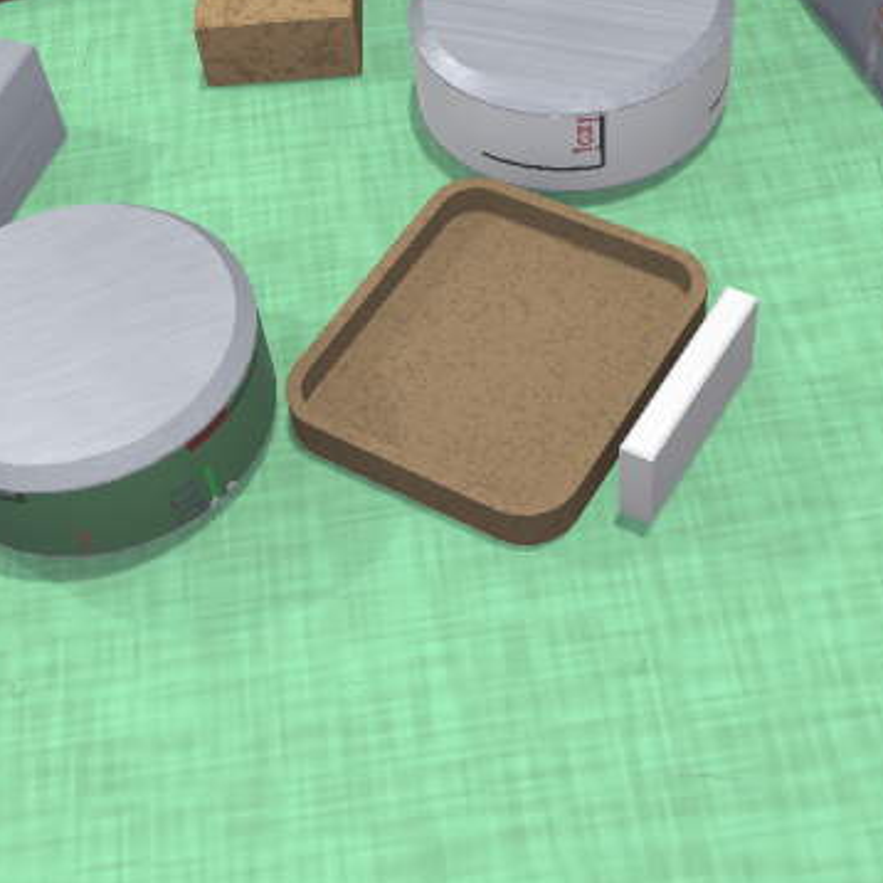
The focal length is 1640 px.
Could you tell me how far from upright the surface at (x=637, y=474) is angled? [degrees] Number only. 0
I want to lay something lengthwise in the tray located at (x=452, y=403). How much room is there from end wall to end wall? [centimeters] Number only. 8.0
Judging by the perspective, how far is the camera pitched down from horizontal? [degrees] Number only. 53
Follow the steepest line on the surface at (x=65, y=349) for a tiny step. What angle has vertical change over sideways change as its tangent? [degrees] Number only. 0
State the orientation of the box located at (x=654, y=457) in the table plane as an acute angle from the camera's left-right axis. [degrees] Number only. 58
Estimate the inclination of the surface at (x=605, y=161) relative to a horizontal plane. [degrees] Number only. 90
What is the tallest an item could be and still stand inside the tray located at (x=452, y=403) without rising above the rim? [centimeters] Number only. 0.8
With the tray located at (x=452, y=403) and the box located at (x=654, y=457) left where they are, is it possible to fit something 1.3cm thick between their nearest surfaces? No
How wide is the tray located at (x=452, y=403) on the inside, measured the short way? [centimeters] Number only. 6.9
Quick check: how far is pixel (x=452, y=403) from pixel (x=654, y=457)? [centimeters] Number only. 6.0
